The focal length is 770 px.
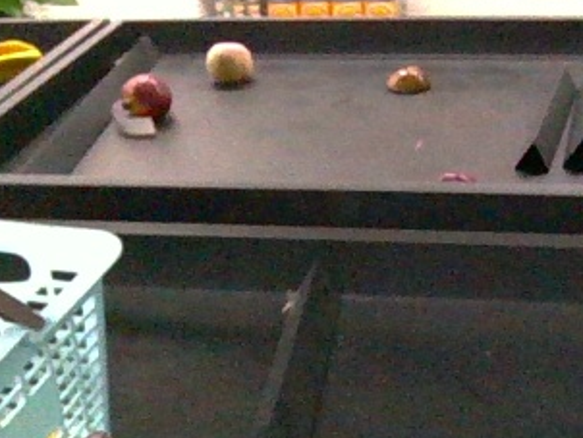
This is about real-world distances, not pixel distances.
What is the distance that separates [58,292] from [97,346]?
0.04 meters

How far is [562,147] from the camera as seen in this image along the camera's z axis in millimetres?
1128

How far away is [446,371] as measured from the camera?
0.72m

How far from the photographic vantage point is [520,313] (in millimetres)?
788

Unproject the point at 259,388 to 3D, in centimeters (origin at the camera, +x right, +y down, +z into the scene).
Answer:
(-2.9, 16.1, 72.0)

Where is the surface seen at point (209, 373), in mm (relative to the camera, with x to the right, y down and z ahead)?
(-78, 150, 747)

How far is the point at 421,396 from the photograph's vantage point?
0.69 metres

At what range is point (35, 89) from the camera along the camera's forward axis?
126.7 cm

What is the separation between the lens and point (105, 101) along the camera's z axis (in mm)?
1366

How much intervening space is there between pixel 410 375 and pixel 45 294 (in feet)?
1.13

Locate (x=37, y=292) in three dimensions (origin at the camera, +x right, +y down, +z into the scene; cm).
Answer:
(-17.1, 5.1, 53.8)

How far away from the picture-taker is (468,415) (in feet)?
2.18

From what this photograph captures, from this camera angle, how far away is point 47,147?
1.17 metres

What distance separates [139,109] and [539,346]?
2.625 ft

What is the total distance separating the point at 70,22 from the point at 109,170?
559mm

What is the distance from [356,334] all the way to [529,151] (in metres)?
0.46

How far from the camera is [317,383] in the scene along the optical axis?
70.3 cm
